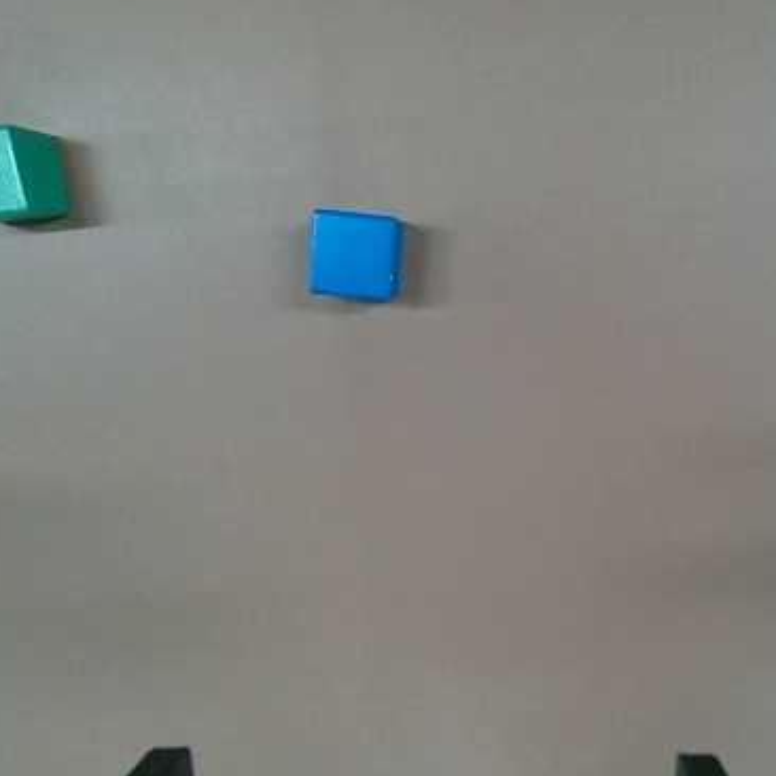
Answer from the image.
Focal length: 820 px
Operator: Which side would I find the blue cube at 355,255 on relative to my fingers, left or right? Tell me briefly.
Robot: Left, I think.
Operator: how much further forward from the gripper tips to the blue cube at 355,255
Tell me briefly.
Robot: About 34.6 cm along the axis.
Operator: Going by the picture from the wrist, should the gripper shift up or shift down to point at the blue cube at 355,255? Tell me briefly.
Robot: Up in the wrist-cam view.
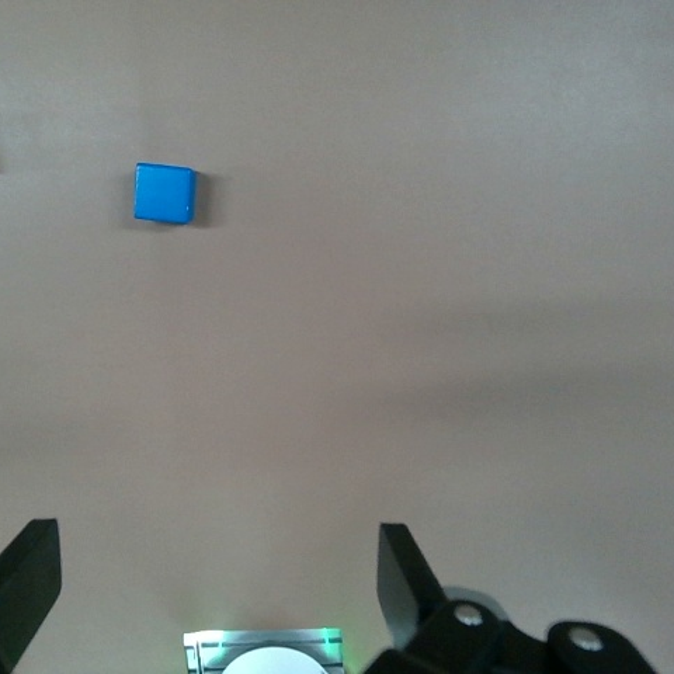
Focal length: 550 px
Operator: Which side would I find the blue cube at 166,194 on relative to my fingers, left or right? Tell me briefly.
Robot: Left, I think.
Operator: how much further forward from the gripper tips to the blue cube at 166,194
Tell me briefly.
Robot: About 34.7 cm along the axis.
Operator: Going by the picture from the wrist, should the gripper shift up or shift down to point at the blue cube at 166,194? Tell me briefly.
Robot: Up in the wrist-cam view.
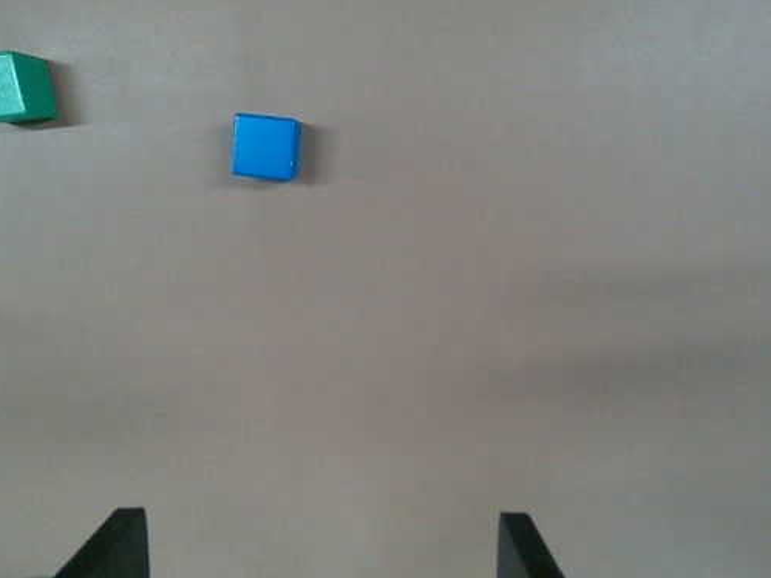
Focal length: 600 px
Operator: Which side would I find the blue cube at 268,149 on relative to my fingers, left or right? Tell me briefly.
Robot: Left, I think.
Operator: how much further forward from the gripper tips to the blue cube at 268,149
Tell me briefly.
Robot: About 34.4 cm along the axis.
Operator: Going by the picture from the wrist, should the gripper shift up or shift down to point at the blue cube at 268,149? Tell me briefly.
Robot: Up in the wrist-cam view.
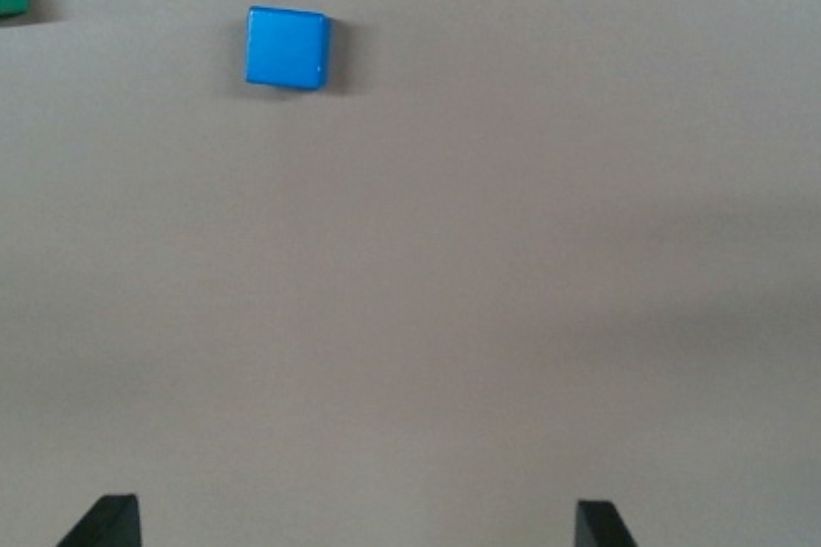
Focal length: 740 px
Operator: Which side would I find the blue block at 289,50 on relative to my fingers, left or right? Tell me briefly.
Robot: Left, I think.
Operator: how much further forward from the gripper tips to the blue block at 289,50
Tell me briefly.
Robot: About 34.5 cm along the axis.
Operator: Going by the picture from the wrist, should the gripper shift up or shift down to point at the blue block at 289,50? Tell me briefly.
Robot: Up in the wrist-cam view.
